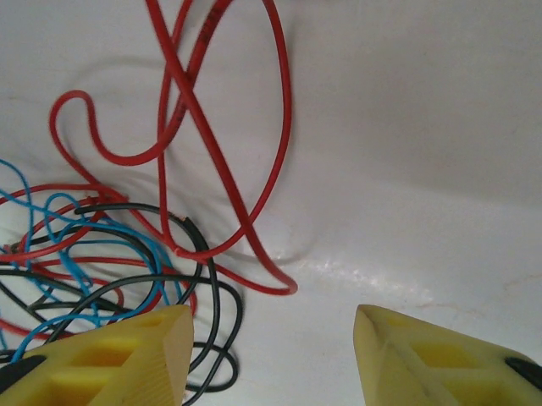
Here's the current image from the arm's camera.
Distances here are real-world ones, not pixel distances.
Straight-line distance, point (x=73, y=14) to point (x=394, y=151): 15 cm.
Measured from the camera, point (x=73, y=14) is 15 cm away.
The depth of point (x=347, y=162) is 13 cm.
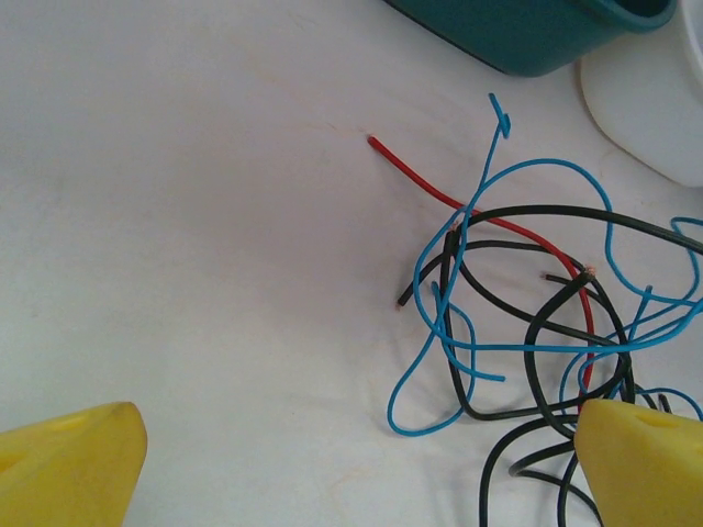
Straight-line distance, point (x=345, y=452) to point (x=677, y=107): 24 cm.
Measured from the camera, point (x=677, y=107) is 23 cm away.
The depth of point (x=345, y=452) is 16 cm.
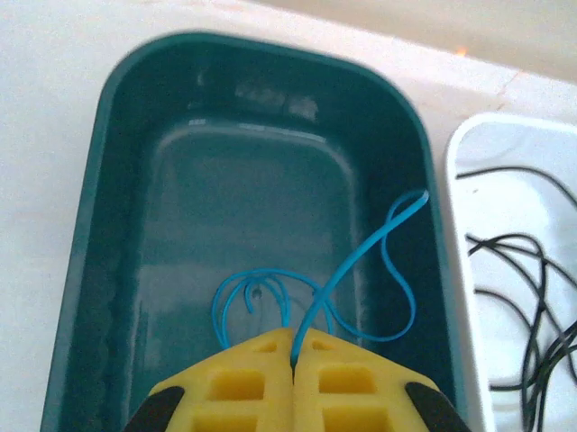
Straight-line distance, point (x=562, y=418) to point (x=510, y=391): 4 cm.
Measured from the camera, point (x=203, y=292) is 20 cm away.
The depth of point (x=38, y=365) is 17 cm.
